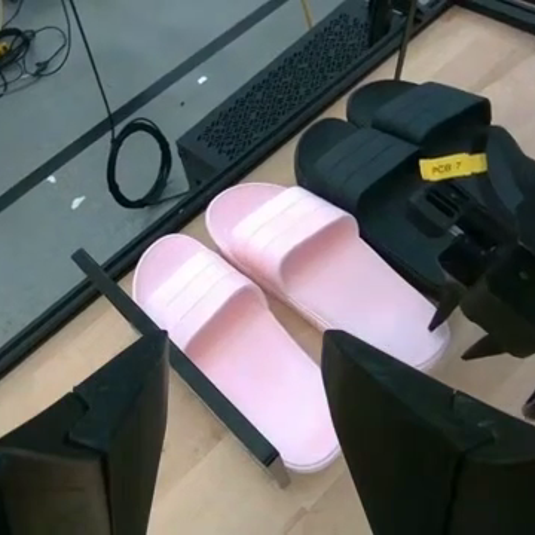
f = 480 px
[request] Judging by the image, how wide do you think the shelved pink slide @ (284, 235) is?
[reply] 0.092 metres
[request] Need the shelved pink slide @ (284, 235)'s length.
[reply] 0.253 metres
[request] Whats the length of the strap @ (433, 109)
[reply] 0.099 metres
